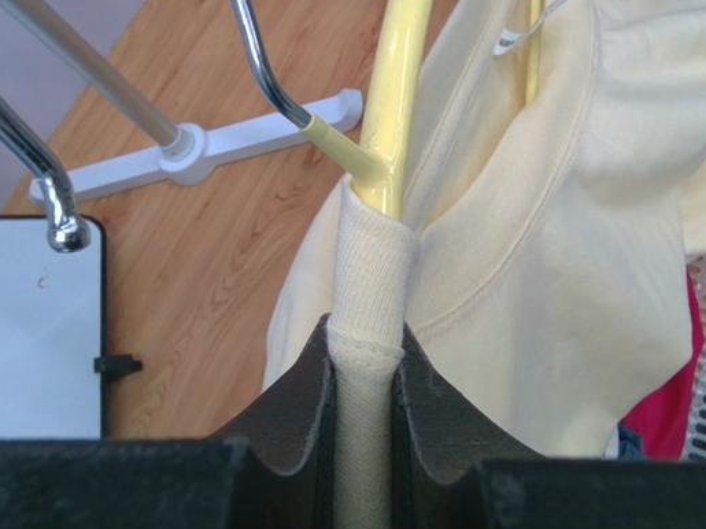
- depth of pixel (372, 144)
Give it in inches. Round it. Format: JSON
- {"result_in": 5}
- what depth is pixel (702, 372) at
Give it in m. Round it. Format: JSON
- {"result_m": 0.38}
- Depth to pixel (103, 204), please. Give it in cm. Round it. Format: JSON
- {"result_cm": 63}
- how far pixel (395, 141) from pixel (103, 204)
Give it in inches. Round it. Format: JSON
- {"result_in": 23}
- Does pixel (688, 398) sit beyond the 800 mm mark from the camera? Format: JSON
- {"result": false}
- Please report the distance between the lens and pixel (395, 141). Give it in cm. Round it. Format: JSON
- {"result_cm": 12}
